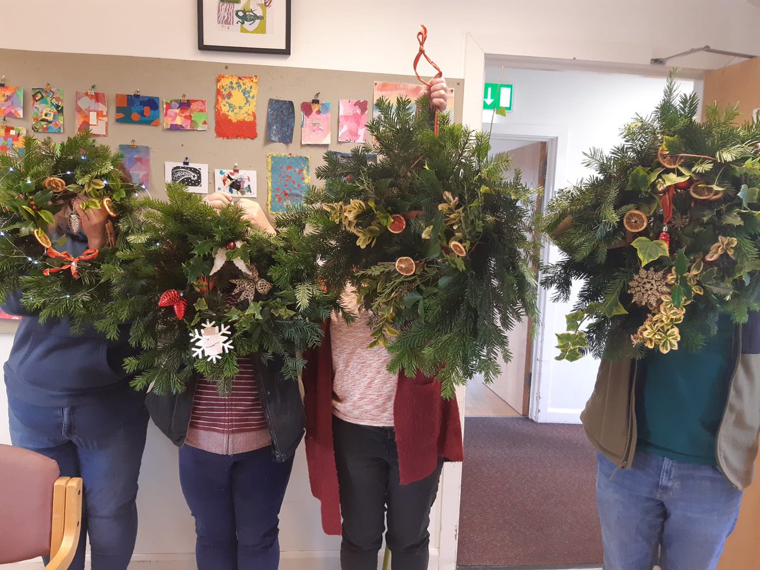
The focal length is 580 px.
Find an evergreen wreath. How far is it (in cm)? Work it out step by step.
Location: (426, 242)
Edges: (376, 103), (490, 379)
Span in the image = √((490 − 376)² + (379 − 103)²) = 299 px
True span ≈ 63.1 cm
Depth = focal length × true span ÷ span in the image = 580 × 63.1 ÷ 299 = 122.4 cm
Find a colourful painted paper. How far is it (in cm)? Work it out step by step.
Location: (403, 92)
Edges: (375, 92), (453, 96)
Span in the image = √((453 − 375)² + (96 − 92)²) = 78 px
True span ≈ 30.5 cm
Depth = focal length × true span ÷ span in the image = 580 × 30.5 ÷ 78 = 226.8 cm
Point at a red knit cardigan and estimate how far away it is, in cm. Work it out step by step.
Location: (410, 425)
Edges: (307, 433), (460, 425)
Span in the image = √((460 − 307)² + (433 − 425)²) = 153 px
True span ≈ 45.3 cm
Depth = focal length × true span ÷ span in the image = 580 × 45.3 ÷ 153 = 171.7 cm
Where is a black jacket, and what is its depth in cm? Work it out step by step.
Location: (271, 402)
Edges: (149, 411), (301, 408)
Span in the image = √((301 − 149)² + (411 − 408)²) = 152 px
True span ≈ 43.6 cm
Depth = focal length × true span ÷ span in the image = 580 × 43.6 ÷ 152 = 166.4 cm
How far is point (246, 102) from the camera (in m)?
2.202
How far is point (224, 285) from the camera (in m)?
1.523
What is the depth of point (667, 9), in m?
2.345
